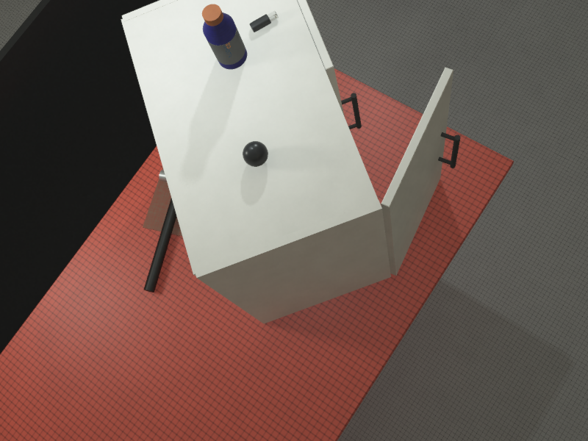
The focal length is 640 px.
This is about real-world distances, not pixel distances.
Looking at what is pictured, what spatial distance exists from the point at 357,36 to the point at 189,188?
146.4cm

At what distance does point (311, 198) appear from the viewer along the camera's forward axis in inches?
38.60

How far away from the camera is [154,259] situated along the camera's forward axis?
4.862 feet

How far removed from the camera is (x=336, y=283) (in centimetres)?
129.1

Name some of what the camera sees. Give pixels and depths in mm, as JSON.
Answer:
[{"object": "bottle", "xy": [223, 37], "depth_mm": 992}, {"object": "plug", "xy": [263, 21], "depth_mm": 1075}, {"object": "ball", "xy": [255, 153], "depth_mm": 977}]

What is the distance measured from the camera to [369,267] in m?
1.263

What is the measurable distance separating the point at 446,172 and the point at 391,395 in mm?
777

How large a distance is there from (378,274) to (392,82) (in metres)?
1.066

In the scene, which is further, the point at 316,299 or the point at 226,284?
the point at 316,299

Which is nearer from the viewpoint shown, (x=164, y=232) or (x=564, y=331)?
(x=164, y=232)

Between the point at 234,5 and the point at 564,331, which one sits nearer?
the point at 234,5

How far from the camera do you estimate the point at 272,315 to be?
1371mm

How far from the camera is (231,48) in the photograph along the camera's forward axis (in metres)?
1.022

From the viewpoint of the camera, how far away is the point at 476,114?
2.126 meters

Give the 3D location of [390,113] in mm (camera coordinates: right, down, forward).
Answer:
(229, -254, 1520)

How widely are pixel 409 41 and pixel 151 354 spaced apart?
4.697 feet

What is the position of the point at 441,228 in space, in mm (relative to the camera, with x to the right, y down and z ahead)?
(326, 17, 1417)

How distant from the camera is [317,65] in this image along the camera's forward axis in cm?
104.8
